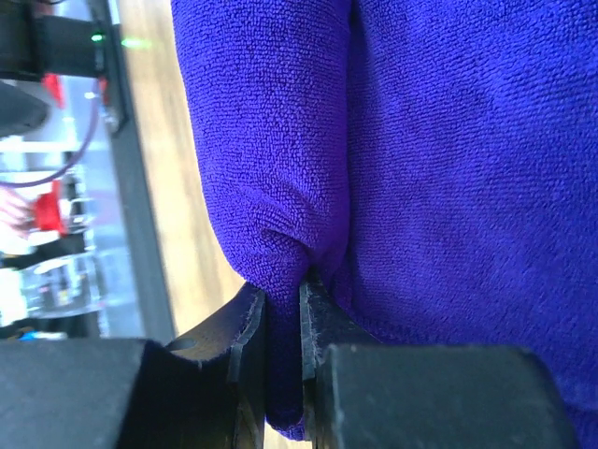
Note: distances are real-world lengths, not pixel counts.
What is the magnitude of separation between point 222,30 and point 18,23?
1.305ft

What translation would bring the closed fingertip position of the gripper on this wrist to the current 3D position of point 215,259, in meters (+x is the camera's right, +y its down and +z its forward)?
(-0.051, 0.002, 0.093)

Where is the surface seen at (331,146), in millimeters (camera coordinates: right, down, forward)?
(10, -25, 116)

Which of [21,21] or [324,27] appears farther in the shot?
[21,21]

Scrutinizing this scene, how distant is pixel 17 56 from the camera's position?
14.75 inches

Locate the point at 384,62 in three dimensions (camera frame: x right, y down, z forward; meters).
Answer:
(0.026, -0.051, 0.113)

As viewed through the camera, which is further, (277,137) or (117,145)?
(117,145)

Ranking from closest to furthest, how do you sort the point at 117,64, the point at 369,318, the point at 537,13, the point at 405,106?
the point at 537,13, the point at 405,106, the point at 369,318, the point at 117,64

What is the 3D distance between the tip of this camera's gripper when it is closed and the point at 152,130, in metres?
0.207

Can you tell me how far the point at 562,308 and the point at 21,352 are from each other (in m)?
0.104

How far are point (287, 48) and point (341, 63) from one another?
0.019 meters

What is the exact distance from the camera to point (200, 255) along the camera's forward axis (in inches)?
10.28

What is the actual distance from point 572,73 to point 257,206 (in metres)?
0.088

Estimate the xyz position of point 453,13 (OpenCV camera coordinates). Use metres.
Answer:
(0.040, -0.055, 0.095)

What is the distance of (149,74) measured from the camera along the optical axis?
0.276 m

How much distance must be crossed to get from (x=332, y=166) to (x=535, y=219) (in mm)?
58

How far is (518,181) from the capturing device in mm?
90

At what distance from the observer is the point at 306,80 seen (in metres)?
0.110

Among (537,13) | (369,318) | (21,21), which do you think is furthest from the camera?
(21,21)

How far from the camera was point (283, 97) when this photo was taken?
110mm

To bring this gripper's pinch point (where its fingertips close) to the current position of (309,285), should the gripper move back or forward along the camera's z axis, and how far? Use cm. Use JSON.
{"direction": "back", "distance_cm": 3.2}

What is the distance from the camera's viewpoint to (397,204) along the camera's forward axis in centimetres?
11.7

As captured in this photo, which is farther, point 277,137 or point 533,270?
point 277,137

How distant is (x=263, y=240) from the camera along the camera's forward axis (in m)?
0.120

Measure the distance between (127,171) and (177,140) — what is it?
0.148 metres

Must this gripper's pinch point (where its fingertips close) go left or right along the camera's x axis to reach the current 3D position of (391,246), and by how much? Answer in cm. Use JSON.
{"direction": "right", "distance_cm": 3.5}

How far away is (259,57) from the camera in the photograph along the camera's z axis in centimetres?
10.8
